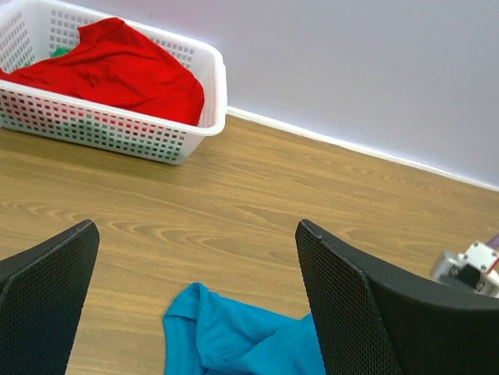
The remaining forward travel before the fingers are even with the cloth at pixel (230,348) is 1 in.
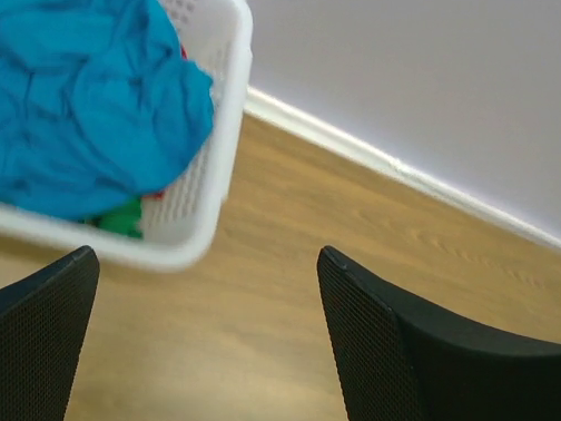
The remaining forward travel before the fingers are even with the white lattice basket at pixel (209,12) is 12 in.
